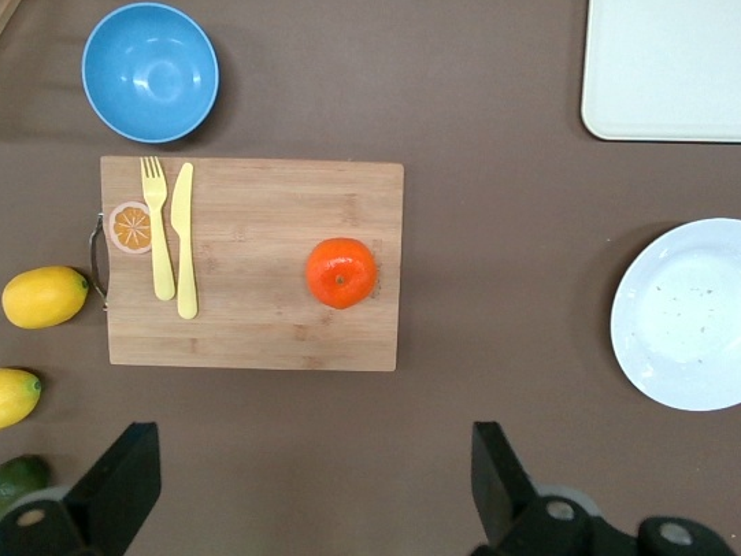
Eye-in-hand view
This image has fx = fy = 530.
Operator: To move the dark green fruit at [25, 474] toward the middle of the image, do I slide it left or right?
Robot: right
Operator: For a viewer looking at a mirror reflection of this photo, which item sits on the left-hand side, the dark green fruit at [25, 474] or the orange at [341, 267]?
Robot: the orange
